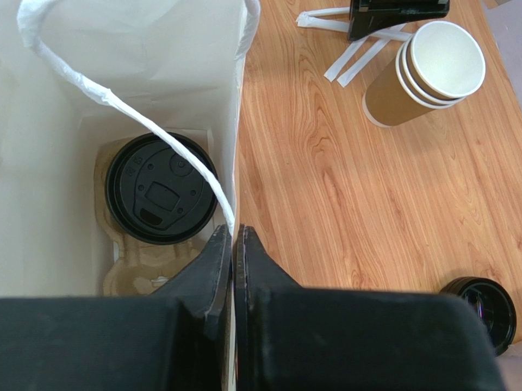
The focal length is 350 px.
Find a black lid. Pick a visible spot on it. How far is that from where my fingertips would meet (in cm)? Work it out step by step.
Where the fingertips would meet: pixel (231, 234), depth ~ 14.9 cm
Black lid: pixel (485, 295), depth ~ 41.2 cm
Forward = object depth - fingertip depth = 41.2 - 14.9 = 26.3 cm
Right of the fingertips ~ 30.0 cm
Down from the fingertips ~ 10.3 cm
Distance = sqrt(forward**2 + right**2 + down**2) = sqrt(26.3**2 + 30.0**2 + 10.3**2) = 41.2 cm
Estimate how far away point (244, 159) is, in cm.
42.0
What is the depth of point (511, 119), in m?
0.517
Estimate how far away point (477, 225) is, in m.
0.468
